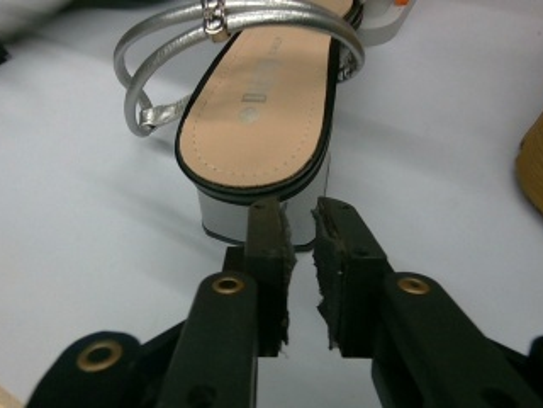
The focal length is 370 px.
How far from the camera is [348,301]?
0.247 ft

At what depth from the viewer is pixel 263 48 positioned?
15.7 cm

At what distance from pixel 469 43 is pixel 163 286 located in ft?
0.716

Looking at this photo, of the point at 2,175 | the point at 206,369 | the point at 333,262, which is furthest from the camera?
the point at 2,175

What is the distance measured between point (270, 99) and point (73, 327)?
0.118 meters

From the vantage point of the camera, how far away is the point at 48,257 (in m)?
0.161

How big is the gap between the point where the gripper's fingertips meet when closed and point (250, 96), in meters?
0.058

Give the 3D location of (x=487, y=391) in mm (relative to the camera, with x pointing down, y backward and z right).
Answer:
(24, -48, 28)

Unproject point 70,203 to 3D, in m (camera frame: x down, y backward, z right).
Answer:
(0.000, -0.175, -0.097)

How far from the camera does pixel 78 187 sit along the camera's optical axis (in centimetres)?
18.0

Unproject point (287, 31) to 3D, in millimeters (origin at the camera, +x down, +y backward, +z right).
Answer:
(-76, -162, 7)

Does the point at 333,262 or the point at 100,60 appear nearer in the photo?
the point at 333,262

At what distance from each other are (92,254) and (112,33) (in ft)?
0.543

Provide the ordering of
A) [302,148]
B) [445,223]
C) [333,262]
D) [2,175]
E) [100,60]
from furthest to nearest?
[100,60] → [2,175] → [445,223] → [302,148] → [333,262]

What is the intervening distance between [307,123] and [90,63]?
0.172m

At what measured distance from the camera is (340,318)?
0.077 m

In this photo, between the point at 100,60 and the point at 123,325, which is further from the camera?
the point at 100,60

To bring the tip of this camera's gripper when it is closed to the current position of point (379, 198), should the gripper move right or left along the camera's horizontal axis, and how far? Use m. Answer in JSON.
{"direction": "right", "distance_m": 0.042}

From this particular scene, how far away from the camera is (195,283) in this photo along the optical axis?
151mm

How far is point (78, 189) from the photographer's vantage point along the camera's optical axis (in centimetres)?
17.9

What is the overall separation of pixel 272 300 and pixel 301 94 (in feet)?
0.298

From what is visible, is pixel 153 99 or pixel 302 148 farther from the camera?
pixel 153 99

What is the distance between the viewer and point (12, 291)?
153 millimetres

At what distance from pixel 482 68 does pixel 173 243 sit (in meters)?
0.193

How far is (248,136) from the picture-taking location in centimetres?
13.1

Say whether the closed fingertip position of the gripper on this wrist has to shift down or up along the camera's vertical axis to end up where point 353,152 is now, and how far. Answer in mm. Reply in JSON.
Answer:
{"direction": "up", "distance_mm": 32}

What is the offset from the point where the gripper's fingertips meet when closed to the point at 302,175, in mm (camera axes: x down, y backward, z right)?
(-15, -5, 3)
